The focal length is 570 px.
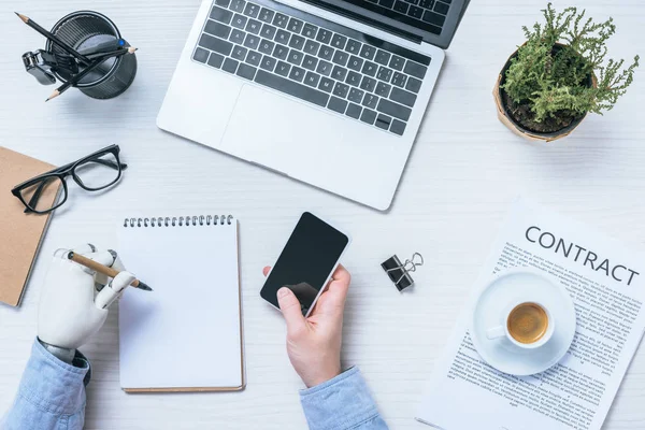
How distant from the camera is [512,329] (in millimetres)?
827

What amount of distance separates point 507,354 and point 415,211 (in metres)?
0.25

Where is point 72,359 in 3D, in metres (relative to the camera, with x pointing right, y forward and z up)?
(-0.37, 0.84, -0.21)

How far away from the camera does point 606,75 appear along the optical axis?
0.71 m

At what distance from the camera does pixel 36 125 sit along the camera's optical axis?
2.94 feet

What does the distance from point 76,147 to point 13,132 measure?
0.10 m

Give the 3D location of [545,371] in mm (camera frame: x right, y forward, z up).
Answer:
(334, 849, -234)

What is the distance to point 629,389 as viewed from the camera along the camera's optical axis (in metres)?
0.85

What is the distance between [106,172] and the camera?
0.89 meters

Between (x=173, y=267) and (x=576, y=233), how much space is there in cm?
62

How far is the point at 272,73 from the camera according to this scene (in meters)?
0.86

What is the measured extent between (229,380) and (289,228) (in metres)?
0.25

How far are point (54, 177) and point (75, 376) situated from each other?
30 centimetres

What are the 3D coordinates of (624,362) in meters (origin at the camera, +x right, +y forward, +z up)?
(0.45, 0.85, -0.22)

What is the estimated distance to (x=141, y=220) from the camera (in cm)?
87

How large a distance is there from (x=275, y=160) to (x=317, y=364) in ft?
1.01

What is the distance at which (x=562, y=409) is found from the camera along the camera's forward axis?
2.78 feet

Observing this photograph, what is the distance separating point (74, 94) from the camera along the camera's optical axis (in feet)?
2.95
